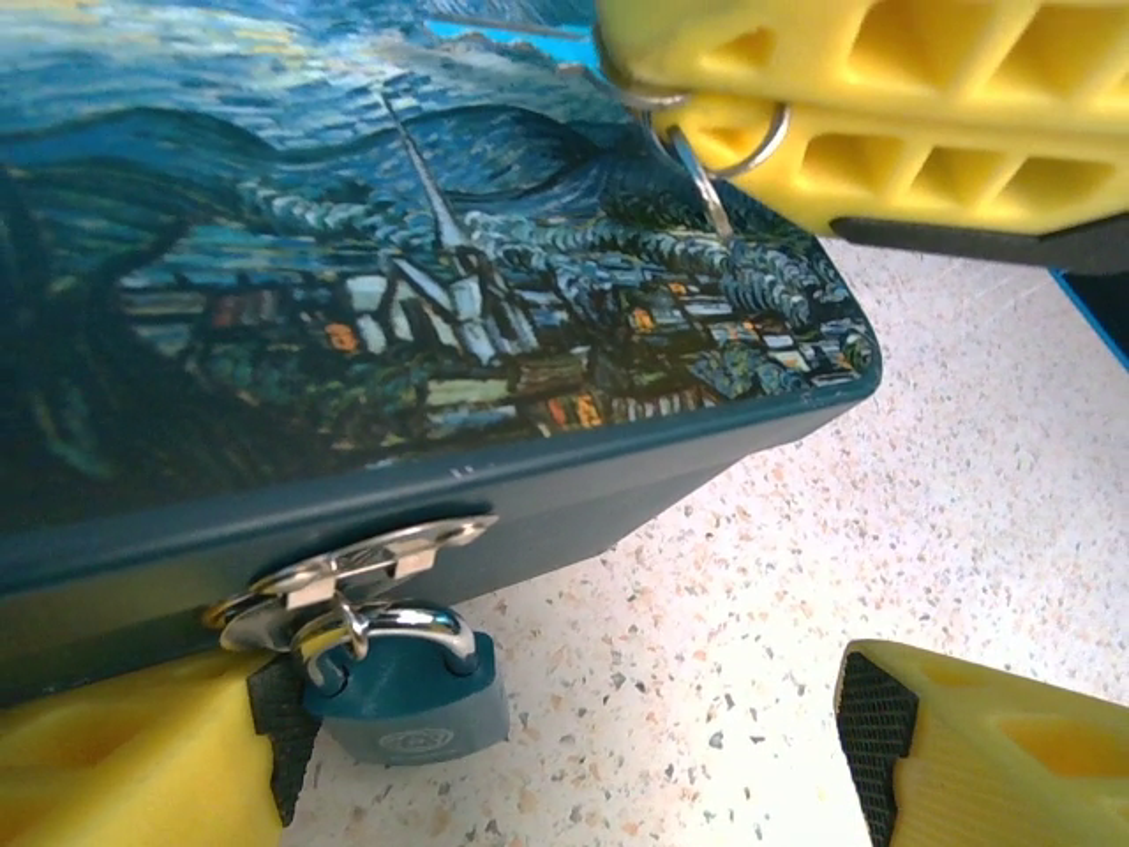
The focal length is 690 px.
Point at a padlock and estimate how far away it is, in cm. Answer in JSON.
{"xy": [406, 689], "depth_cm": 9.0}
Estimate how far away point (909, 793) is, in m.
0.075
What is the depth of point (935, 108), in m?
0.067
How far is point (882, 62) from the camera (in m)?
0.066
